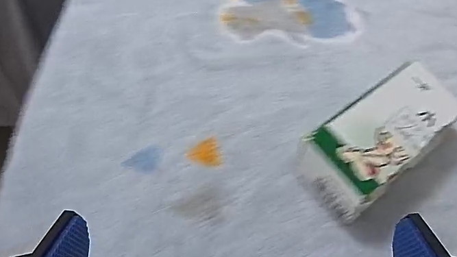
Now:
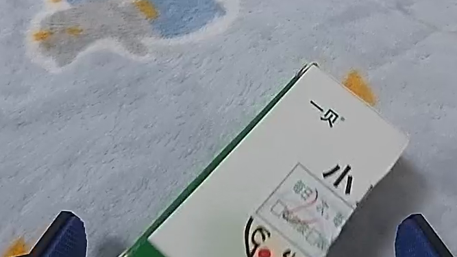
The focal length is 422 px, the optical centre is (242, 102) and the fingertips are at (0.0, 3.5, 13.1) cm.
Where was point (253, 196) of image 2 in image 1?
[380, 117]
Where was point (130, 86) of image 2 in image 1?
[293, 60]
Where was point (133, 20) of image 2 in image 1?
[294, 22]
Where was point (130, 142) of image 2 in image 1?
[294, 92]
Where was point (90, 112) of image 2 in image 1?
[266, 71]
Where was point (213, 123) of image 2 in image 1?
[347, 90]
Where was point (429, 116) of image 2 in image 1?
out of view
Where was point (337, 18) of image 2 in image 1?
[424, 47]
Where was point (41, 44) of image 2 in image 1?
[227, 23]
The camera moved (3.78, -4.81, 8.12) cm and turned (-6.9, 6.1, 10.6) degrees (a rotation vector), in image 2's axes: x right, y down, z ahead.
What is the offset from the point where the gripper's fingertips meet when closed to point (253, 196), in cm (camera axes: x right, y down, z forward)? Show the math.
Match in image 1: (380, 117)
Lens distortion: small
Without the rotation = (380, 117) rotated by (6.9, -6.1, -10.6) degrees = (328, 46)
Shift in y = 46 - 196 = -150 px
Pixels from centre = 46 - 102 = -56 px
Depth = (focal length · move down - pixels from centre · move ahead) / shift = (422 · (-4.81) - (-56) · 8.12) / (-150) = (-2029.82 - (-454.72)) / (-150) = -1575.1 / (-150) = 10.5 cm
Right of the camera = (x - centre x) · depth / focal length = (253 - 242) · 10.5 / 422 = 0.3 cm
Down from the camera = (y - centre y) · depth / focal length = (196 - 102) · 10.5 / 422 = 2.3 cm
From the fingertips = (right, down, depth) - fingertips = (0.3, 2.3, 10.5) - (0.0, 3.5, 13.1) = (0.3, -1.2, -2.6) cm
Between the fingers? maybe
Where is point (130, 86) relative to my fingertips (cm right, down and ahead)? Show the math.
Match in image 1: (293, 60)
Lens distortion: small
Without the rotation = (293, 60) rotated by (6.9, -6.1, -10.6) degrees = (235, 4)
Shift in x = 235 - 130 = 105 px
Pixels from centre = 235 - 242 = -7 px
Depth = (focal length · move right - pixels from centre · move ahead) / shift = (422 · 3.78 - (-7) · 8.12) / 105 = (1595.16 - (-56.84)) / 105 = 1652 / 105 = 15.7 cm
Right of the camera = (x - centre x) · depth / focal length = (130 - 242) · 15.7 / 422 = -4.2 cm
Down from the camera = (y - centre y) · depth / focal length = (86 - 102) · 15.7 / 422 = -0.6 cm
From the fingertips = (right, down, depth) - fingertips = (-4.2, -0.6, 15.7) - (0.0, 3.5, 13.1) = (-4.2, -4.1, 2.6) cm
Between the fingers? no
